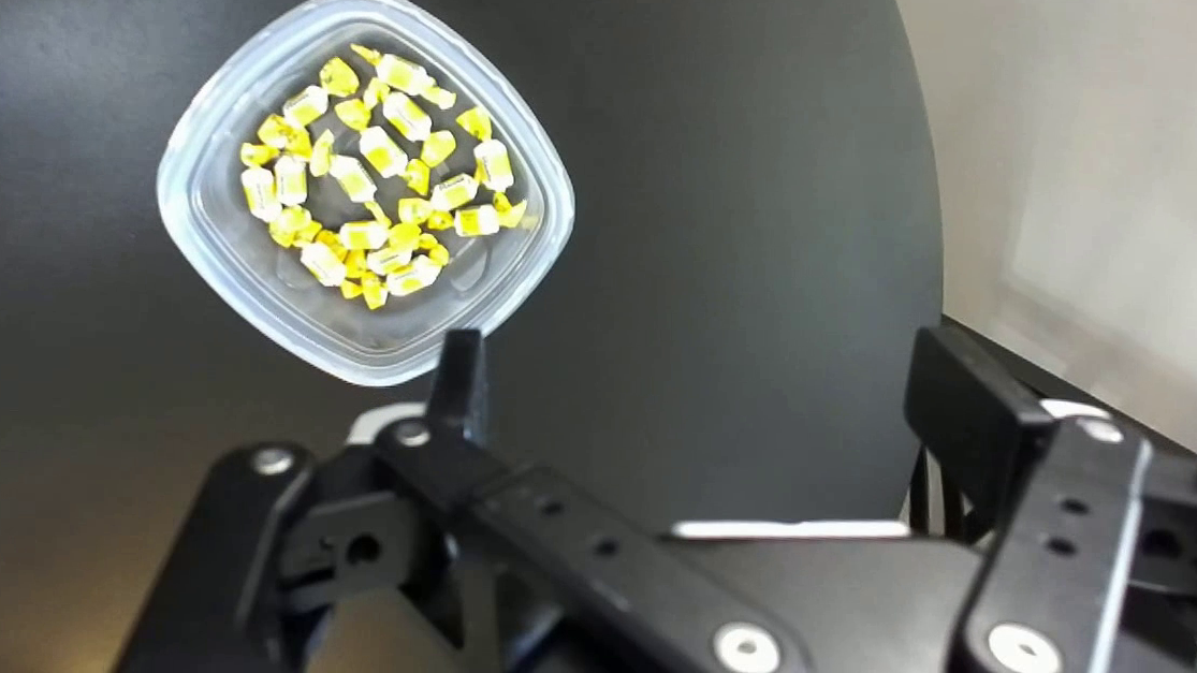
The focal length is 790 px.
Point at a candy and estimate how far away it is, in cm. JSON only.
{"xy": [381, 150], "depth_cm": 40.6}
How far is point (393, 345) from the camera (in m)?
0.439
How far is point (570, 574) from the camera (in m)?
0.081
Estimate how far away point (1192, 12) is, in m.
0.578
